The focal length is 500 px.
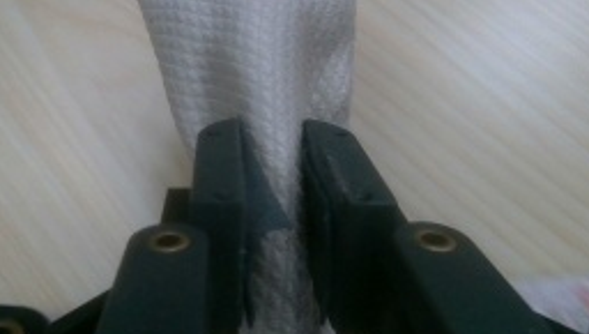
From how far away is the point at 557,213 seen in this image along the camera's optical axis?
0.196m

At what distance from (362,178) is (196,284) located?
0.115 feet

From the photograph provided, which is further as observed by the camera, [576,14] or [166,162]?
[576,14]

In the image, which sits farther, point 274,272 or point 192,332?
point 274,272

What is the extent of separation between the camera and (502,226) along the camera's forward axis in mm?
188

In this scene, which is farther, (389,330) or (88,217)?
(88,217)

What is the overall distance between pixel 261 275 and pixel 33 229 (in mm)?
97

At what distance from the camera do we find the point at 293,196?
3.71 inches

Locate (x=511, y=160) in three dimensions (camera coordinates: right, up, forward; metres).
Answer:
(0.081, 0.003, 0.202)

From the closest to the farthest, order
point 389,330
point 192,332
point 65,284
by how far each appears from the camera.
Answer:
point 192,332
point 389,330
point 65,284

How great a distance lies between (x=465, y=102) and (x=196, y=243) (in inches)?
6.57

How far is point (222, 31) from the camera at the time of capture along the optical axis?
0.110 metres

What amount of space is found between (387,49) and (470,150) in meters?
0.053

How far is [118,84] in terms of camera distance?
18.0 cm

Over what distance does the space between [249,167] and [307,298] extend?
0.026 m

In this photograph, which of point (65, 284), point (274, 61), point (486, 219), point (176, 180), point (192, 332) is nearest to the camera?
point (192, 332)

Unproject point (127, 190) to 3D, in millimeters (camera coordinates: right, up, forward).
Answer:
(-56, -8, 162)

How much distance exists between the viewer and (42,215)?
0.154 m

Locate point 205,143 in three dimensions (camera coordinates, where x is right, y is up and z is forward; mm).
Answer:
(-17, 4, 91)

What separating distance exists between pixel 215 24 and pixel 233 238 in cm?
5.7

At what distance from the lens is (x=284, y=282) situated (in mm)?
91

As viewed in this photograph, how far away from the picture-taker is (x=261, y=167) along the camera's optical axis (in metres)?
0.096

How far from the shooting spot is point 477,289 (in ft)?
0.214
